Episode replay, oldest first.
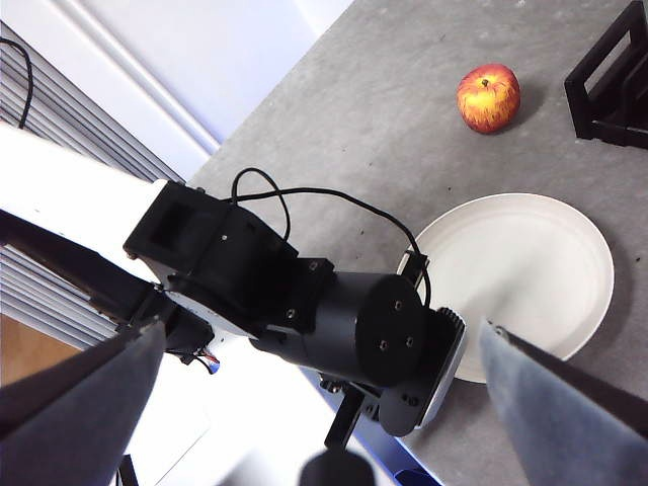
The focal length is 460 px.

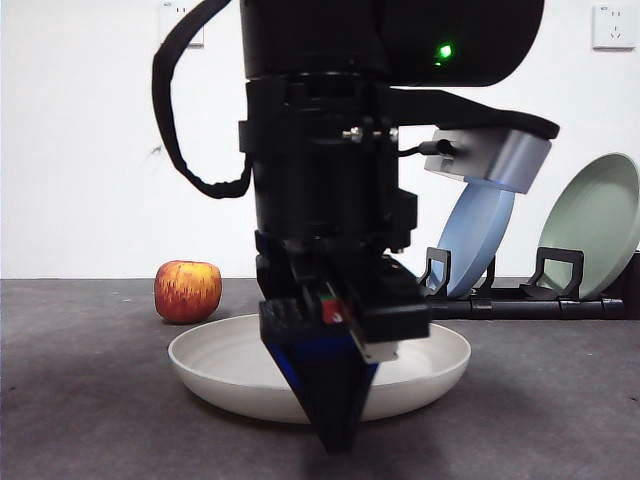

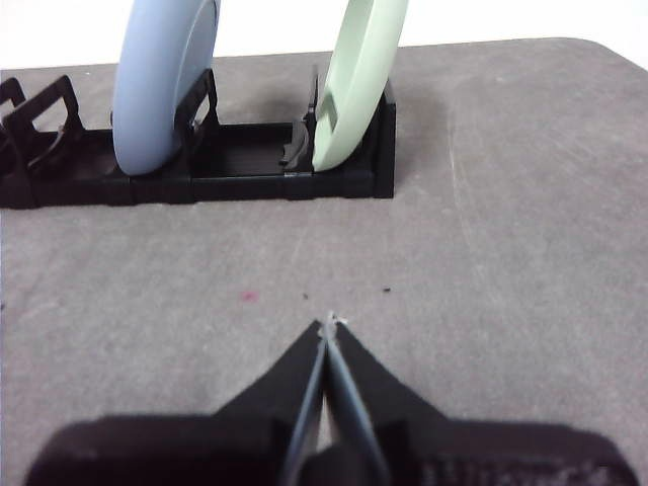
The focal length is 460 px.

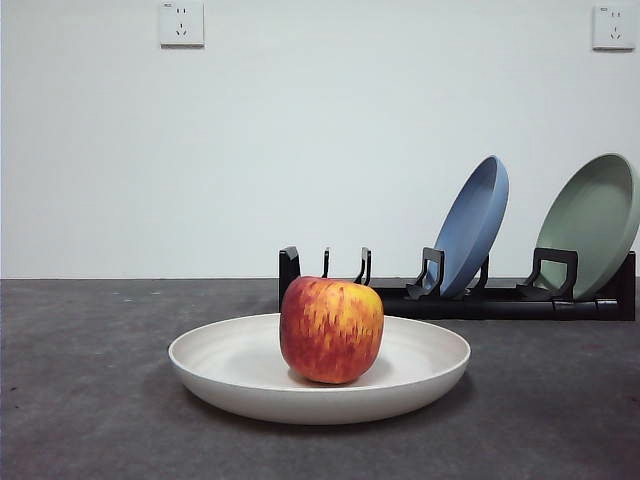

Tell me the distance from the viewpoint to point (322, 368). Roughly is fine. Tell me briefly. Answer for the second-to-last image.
Roughly 11 cm from the viewpoint.

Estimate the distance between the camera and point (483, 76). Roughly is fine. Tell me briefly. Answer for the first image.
Close to 53 cm.

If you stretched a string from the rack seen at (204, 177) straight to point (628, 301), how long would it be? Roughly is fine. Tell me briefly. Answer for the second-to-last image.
Roughly 31 cm in a straight line.

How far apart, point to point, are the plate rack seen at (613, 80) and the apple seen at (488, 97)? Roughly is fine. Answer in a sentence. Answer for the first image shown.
I get 12 cm.

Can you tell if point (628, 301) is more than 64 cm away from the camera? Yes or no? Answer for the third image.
No.

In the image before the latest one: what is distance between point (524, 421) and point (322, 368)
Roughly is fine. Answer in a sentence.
The distance is about 15 cm.

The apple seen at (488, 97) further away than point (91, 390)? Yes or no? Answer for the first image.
Yes.

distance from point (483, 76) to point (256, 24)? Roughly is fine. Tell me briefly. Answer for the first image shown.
112 cm

